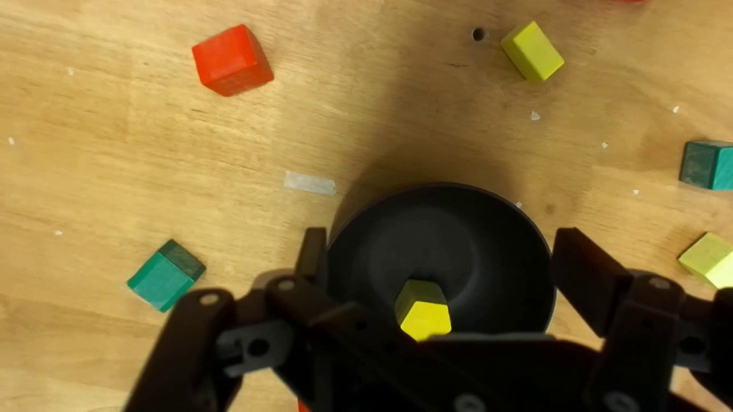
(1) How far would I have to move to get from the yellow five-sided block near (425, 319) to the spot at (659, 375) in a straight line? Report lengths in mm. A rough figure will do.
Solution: 255mm
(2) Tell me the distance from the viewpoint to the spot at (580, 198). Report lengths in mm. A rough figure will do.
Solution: 347mm
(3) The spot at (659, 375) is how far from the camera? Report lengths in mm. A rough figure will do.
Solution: 75mm
